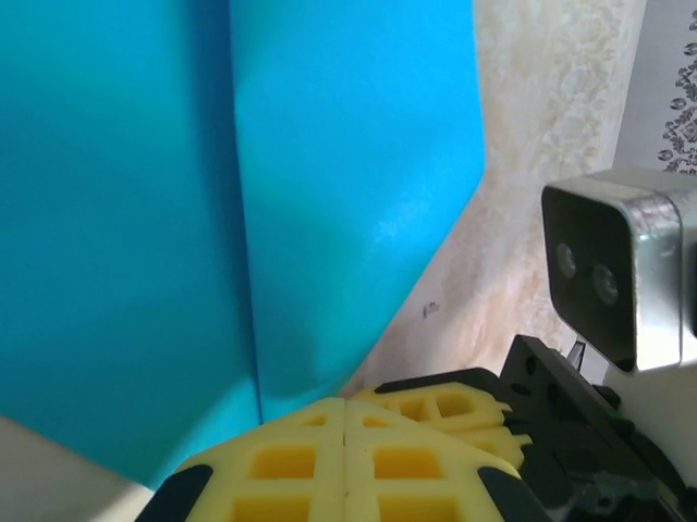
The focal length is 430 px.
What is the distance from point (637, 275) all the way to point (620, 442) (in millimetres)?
43

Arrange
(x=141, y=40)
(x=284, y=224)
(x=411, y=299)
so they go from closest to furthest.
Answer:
(x=141, y=40) → (x=284, y=224) → (x=411, y=299)

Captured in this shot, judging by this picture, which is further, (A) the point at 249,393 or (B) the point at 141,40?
(A) the point at 249,393

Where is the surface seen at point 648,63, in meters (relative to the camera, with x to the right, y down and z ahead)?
(0.364, -0.239, 0.503)

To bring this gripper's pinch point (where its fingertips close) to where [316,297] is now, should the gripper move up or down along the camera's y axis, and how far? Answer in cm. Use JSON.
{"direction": "up", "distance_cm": 2.7}

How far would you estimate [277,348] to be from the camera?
99 mm

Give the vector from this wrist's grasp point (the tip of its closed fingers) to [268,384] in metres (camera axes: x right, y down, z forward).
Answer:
(-0.019, -0.005, 0.010)

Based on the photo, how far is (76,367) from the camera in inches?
2.78

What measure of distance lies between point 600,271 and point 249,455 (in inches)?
3.07

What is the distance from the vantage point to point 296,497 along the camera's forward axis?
0.192 feet

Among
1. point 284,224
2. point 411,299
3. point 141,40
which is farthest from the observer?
point 411,299

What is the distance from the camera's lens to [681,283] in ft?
0.25

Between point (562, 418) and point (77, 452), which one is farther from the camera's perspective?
point (562, 418)

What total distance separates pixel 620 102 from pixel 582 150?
0.500 feet

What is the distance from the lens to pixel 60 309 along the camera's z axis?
6.7cm

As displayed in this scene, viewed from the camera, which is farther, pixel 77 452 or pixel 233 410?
pixel 233 410

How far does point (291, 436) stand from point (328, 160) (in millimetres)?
52

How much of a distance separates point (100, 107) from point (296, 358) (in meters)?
0.06

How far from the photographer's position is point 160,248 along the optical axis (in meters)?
0.08

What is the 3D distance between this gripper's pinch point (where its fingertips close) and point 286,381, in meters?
0.02

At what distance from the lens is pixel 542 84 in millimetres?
228

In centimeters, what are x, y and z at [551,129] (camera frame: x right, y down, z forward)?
(12.8, -8.2, 25.9)

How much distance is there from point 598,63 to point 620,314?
0.32 meters

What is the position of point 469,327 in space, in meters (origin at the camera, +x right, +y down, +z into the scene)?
(0.066, 0.033, 0.221)

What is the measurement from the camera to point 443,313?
7.42 inches

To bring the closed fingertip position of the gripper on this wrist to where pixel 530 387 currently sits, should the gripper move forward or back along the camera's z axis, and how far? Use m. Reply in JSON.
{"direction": "forward", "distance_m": 0.026}

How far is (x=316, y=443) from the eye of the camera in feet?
0.23
